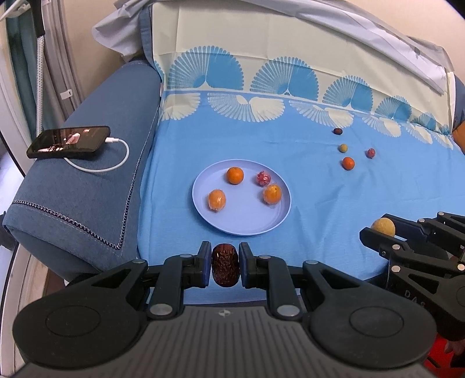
In a re-render with exponential distance fog, which would show weaker contrast, the round yellow fruit seen at (x=384, y=227) or the phone?
the phone
To crop the round yellow fruit seen at (x=384, y=227) out of this picture while leaving the dark brown wrinkled date in, which edge, right or left, should the crop come from?
right
Suppose the robot is aiming for the dark brown wrinkled date but is positioned above the phone by mistake. To fix this, should it move left or right?
right
Suppose the image is mirrored across its vertical midline. Is the phone then right or left of centre?
right
If the hand sits mid-frame, which side of it, right or left, has more room to spare because of the round yellow fruit seen at (x=384, y=227)?
left
